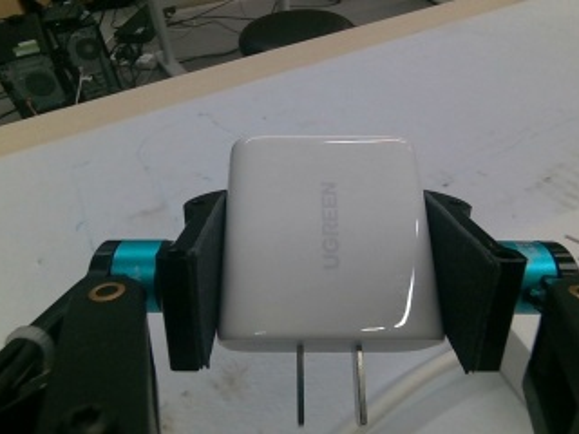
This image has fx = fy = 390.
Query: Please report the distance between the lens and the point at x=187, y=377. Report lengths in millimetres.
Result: About 199 millimetres from the camera.
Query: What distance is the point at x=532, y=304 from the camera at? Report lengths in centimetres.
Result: Somewhere near 7.7 centimetres.
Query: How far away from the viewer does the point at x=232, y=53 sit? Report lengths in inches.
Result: Approximately 78.6 inches.
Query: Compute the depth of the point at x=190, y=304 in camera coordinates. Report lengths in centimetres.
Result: Its depth is about 7.4 centimetres.
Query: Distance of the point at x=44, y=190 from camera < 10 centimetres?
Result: no
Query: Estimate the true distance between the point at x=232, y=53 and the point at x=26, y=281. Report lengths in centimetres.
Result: Around 196.5 centimetres.
